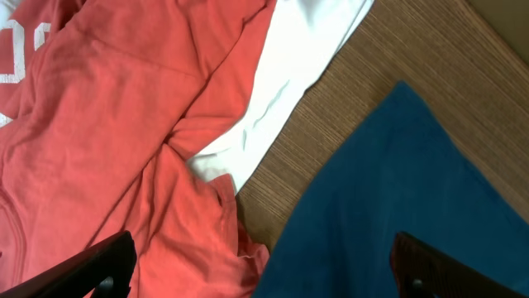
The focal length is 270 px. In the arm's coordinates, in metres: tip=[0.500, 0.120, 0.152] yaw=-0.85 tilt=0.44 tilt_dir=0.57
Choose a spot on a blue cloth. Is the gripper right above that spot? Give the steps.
Blue cloth: pixel (397, 183)
Where the gripper would land: (250, 182)
Offset right in the picture ≈ 0.146 m
Offset up in the picture ≈ -0.002 m
Picture right, in the arm's axes = (cos(yaw), sin(yaw)) = (cos(-0.85), sin(-0.85)) = (0.660, -0.751)
Picture up, in the arm's axes = (-sin(yaw), cos(yaw)) = (0.751, 0.660)
Move = offset right × picture right + offset up × picture up = 0.146 × (0.660, -0.751) + (-0.002) × (0.751, 0.660) = (0.095, -0.111) m
Goal = tip + move = (0.500, 0.120) + (0.095, -0.111) = (0.595, 0.009) m
Distance to move = √(0.095² + (-0.111)²) = 0.146 m
Lined up (within 0.02 m)? 0.146 ≥ 0.02, so no
